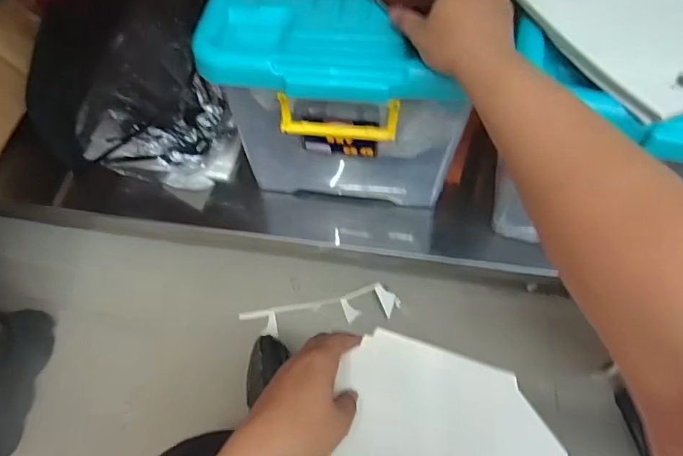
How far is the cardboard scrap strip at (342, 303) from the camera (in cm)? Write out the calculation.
Edges: (241, 321), (397, 297)
Physical size ≈ 25.4 cm
Apparent size = √((397 - 241)² + (321 - 297)²) = 158 px
Focal length ≈ 490 px
Depth = focal length · physical size / apparent size = 490 · 25.4 / 158 = 78.8 cm
